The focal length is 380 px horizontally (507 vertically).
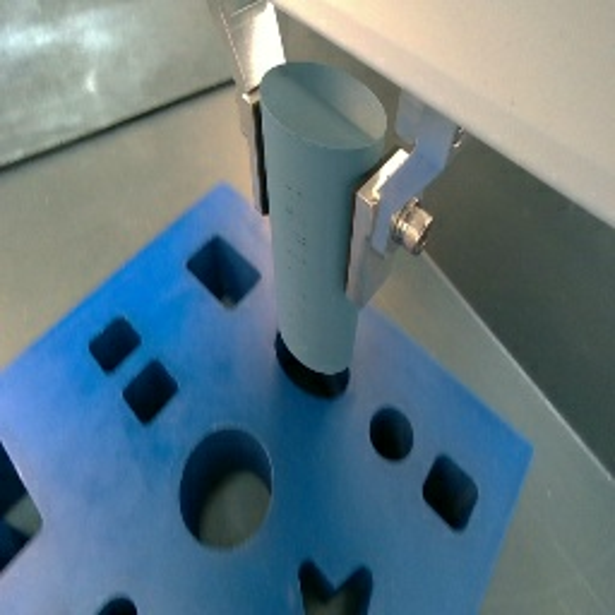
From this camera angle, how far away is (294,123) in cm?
11.0

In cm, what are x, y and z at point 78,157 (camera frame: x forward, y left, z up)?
(35.4, 21.2, 10.7)

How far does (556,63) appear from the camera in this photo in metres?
0.061

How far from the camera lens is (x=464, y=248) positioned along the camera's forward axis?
28.5 centimetres

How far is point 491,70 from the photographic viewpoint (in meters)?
0.067

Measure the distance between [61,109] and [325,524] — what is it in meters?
0.371

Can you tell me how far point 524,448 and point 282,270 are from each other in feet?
0.464

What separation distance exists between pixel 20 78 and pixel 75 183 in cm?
9.0

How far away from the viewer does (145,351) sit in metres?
0.204

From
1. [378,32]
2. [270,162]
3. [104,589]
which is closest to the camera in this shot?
[378,32]

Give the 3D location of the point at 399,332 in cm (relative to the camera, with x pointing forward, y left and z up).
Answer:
(21.6, -5.7, -1.1)

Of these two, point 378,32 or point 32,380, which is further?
point 32,380

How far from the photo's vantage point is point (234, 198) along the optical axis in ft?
0.861

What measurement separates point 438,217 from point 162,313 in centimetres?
21.4

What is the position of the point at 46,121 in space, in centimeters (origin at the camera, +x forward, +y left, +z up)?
(34.9, 23.9, 13.2)

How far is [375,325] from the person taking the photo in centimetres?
21.8

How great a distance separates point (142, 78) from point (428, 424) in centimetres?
36.9

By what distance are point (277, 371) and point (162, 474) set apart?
0.068m

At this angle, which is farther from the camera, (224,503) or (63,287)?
(63,287)

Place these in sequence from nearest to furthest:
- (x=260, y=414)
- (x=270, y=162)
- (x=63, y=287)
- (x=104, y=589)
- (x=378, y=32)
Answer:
(x=378, y=32) → (x=270, y=162) → (x=104, y=589) → (x=260, y=414) → (x=63, y=287)

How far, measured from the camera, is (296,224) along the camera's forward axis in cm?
12.7

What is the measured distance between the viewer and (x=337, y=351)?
16.9cm

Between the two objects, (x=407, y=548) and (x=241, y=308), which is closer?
(x=407, y=548)
